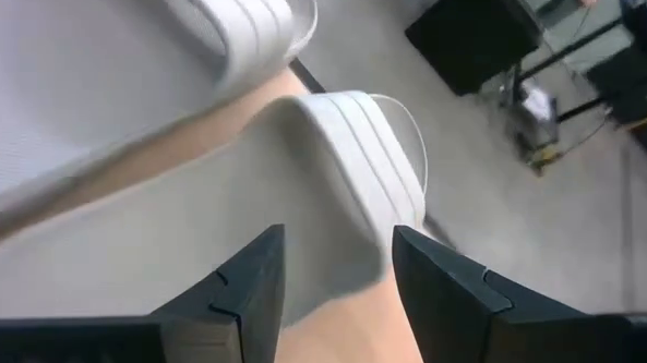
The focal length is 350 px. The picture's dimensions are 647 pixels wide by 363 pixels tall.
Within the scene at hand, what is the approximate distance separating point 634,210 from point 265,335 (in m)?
5.011

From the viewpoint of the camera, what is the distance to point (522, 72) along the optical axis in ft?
9.155

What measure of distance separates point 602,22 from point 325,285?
3.397 meters

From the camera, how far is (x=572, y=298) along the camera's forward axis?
2489 millimetres

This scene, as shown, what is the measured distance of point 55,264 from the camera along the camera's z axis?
137 millimetres

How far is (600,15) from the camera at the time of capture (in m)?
2.599

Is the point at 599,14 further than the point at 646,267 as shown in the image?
No

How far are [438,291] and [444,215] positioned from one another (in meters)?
2.019

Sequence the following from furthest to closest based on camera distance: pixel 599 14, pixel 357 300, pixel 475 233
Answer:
pixel 599 14 → pixel 475 233 → pixel 357 300

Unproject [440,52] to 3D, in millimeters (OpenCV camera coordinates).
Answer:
(765, -845, 2336)

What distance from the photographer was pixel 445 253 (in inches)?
3.32

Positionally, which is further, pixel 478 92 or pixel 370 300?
pixel 478 92

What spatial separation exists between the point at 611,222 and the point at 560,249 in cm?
122.9

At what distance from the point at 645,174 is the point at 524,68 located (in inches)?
120.13

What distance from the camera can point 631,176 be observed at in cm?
415.2

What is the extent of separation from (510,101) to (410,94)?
3.774ft

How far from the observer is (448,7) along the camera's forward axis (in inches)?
84.32

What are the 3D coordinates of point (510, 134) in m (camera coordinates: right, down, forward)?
(1.453, -0.366, 2.786)

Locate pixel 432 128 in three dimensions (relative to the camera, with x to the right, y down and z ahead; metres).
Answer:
(0.672, -0.331, 2.207)

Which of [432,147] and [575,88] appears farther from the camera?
[575,88]

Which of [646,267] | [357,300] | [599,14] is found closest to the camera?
[357,300]

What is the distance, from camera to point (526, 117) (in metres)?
2.981

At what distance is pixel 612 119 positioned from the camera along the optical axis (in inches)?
107.32
